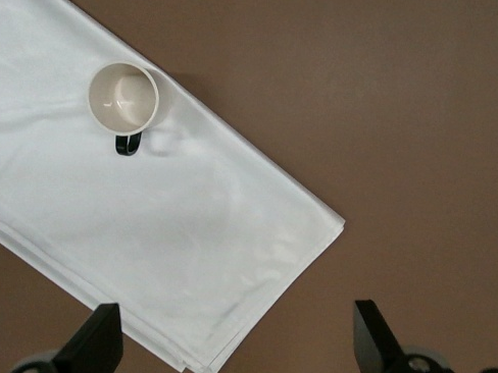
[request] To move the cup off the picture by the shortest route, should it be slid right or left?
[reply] left
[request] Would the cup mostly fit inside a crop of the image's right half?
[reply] no
